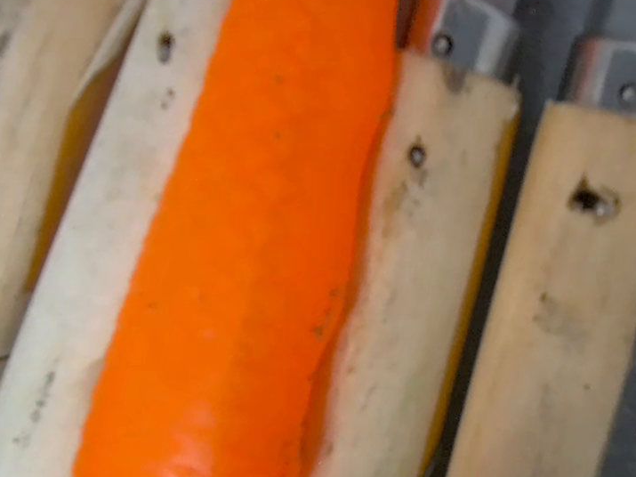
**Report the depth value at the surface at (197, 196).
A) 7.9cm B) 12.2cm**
A) 7.9cm

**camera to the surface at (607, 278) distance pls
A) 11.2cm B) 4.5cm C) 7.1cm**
C) 7.1cm

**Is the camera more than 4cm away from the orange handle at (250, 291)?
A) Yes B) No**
A) Yes

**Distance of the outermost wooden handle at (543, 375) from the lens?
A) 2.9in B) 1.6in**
A) 2.9in

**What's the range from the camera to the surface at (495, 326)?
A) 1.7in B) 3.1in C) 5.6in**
B) 3.1in

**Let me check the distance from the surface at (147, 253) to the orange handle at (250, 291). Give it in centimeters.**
1.3cm

